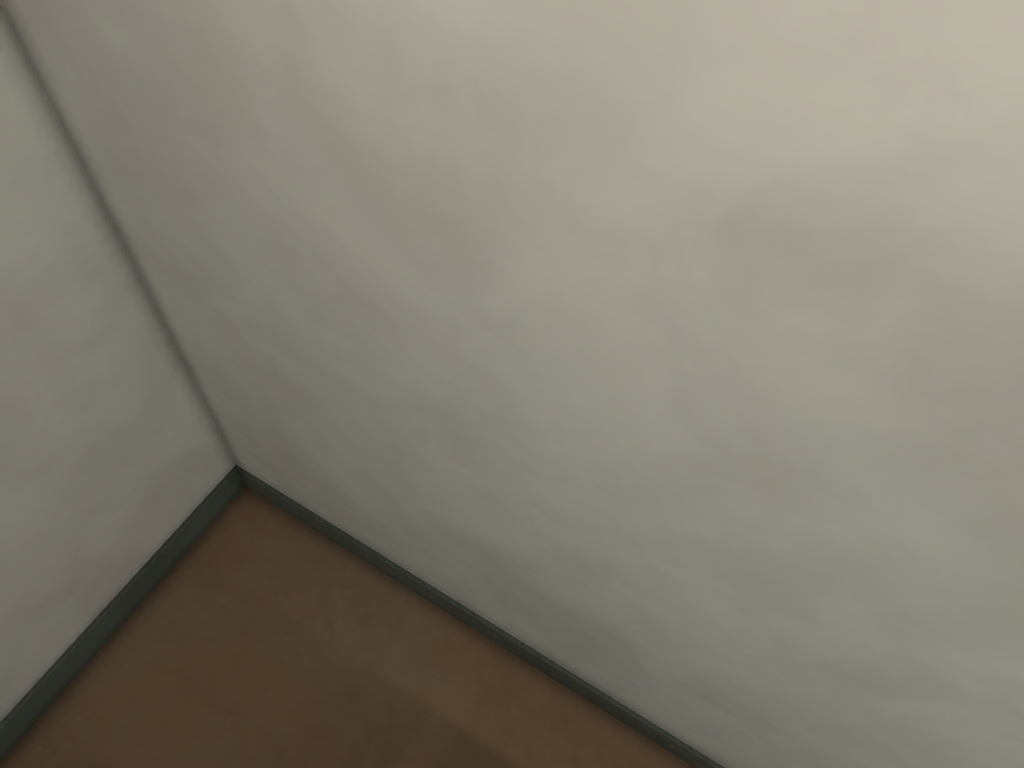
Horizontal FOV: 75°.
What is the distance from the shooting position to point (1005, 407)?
1.705ft

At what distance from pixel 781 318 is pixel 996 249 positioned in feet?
0.523

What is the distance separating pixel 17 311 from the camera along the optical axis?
1.040 meters

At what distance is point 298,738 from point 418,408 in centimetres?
112.5

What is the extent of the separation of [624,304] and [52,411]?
1.096m

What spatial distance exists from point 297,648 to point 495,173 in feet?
5.179

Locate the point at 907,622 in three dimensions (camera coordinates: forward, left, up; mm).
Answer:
(799, -474, -286)

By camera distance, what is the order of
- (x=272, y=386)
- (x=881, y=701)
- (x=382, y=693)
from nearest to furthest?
(x=881, y=701) < (x=272, y=386) < (x=382, y=693)

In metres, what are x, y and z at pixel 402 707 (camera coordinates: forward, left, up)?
(1.738, 0.285, -0.843)

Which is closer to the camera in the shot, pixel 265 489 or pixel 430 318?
pixel 430 318

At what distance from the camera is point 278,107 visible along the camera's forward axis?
0.693 meters

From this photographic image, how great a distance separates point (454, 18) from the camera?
514 millimetres

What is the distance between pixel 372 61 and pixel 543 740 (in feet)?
5.530

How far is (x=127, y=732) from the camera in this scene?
1.633 m

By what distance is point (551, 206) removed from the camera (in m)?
0.604

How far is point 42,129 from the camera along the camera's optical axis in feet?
3.067

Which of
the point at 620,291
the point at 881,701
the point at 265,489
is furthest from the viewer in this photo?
the point at 265,489

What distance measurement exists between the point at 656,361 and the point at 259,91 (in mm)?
495

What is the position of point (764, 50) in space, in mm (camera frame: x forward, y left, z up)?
(421, -159, 210)

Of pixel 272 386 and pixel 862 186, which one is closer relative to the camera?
pixel 862 186

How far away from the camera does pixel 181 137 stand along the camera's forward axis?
0.825 metres

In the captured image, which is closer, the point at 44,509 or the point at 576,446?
the point at 576,446

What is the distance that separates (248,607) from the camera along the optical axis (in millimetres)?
1820
